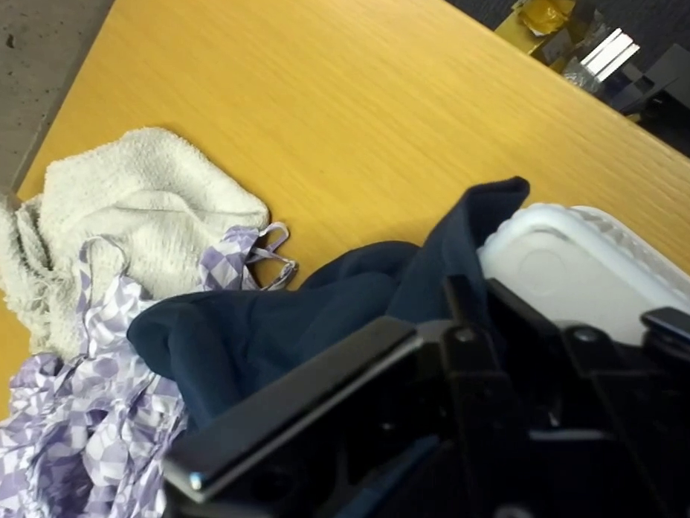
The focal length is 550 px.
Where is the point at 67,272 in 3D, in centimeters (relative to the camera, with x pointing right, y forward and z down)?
(-20.6, 42.6, 1.0)

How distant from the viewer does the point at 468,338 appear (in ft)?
0.387

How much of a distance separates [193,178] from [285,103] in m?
0.090

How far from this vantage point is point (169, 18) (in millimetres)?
452

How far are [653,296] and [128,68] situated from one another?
0.456 m

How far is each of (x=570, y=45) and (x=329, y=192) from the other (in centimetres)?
51.2

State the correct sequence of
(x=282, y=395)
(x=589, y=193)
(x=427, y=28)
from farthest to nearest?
(x=427, y=28), (x=589, y=193), (x=282, y=395)

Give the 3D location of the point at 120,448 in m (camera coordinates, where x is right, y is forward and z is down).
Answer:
(-0.134, 0.338, 0.113)

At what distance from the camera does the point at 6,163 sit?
0.537 meters

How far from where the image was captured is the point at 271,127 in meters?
0.402

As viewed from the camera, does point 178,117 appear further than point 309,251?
Yes

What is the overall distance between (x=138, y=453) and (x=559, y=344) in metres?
0.293

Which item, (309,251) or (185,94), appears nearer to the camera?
(309,251)

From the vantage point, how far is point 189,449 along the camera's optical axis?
9.1 cm

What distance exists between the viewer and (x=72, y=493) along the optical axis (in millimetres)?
345

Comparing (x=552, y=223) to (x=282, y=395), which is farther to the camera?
(x=552, y=223)

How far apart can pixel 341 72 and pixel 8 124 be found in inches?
12.91

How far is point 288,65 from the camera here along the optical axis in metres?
0.394

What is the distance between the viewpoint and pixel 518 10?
69.9 cm

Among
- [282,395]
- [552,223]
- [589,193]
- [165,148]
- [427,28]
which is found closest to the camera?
[282,395]

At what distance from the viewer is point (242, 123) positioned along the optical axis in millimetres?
415

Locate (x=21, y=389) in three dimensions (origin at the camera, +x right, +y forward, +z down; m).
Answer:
(-0.223, 0.398, 0.091)

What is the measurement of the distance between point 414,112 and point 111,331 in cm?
25.4
